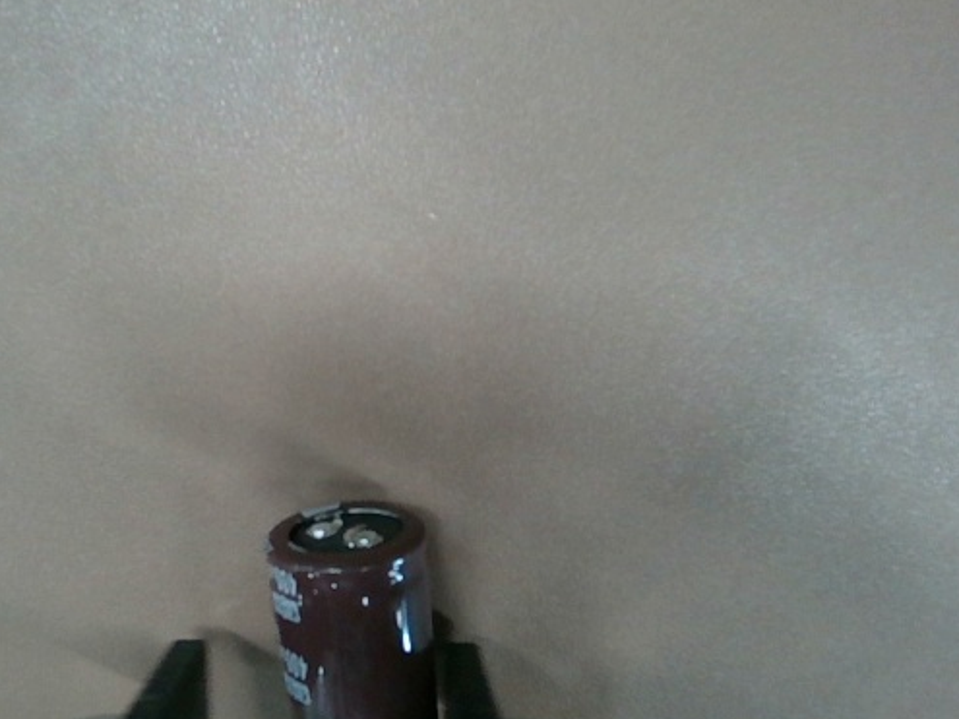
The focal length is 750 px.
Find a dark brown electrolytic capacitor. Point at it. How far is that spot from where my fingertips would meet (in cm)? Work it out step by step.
Where the fingertips would meet: at (323, 707), depth ≈ 16.4 cm
Dark brown electrolytic capacitor: at (349, 574), depth ≈ 12.6 cm
Forward = object depth − fingertip depth = 12.6 − 16.4 = -3.8 cm
Right of the fingertips ≈ 0.7 cm
Down from the fingertips ≈ -3.7 cm
Total distance = √(forward² + right² + down²) = √((-3.8)² + 0.7² + (-3.7)²) = 5.3 cm
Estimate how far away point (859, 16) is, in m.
0.13
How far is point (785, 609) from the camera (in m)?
0.15
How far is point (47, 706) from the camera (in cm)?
16.8
